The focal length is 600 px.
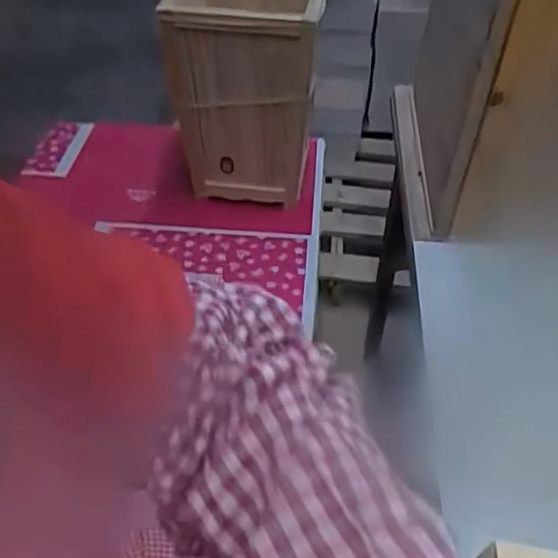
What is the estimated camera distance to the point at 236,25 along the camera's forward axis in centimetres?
87.5

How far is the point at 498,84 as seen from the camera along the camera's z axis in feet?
1.83

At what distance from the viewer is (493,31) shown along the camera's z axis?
52.8 cm

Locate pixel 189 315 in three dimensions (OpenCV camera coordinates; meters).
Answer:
(-0.038, 0.015, 0.249)

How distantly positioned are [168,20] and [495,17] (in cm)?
56.7

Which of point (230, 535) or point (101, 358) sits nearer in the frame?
point (230, 535)

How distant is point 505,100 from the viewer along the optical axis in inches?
22.69

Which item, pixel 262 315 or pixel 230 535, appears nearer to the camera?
pixel 230 535

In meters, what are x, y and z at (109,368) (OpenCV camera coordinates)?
(-0.074, 0.039, 0.263)

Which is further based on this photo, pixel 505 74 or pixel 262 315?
pixel 505 74

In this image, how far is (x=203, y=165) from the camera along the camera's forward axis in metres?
1.13

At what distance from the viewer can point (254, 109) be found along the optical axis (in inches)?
40.72

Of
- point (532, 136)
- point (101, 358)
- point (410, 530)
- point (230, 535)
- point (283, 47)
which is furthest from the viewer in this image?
point (283, 47)

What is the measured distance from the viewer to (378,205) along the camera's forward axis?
66.39 inches

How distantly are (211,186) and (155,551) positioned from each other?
2.663 ft

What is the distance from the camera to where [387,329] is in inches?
58.00

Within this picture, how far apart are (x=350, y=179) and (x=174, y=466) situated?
166.4cm

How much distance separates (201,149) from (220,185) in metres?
0.08

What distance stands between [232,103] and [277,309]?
832 millimetres

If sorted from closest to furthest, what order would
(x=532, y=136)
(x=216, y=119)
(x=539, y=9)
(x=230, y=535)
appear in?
(x=230, y=535) → (x=539, y=9) → (x=532, y=136) → (x=216, y=119)

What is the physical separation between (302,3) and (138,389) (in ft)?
3.21

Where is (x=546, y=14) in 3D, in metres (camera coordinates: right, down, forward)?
(0.236, -0.234, 0.521)

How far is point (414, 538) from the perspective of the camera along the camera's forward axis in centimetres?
17.8
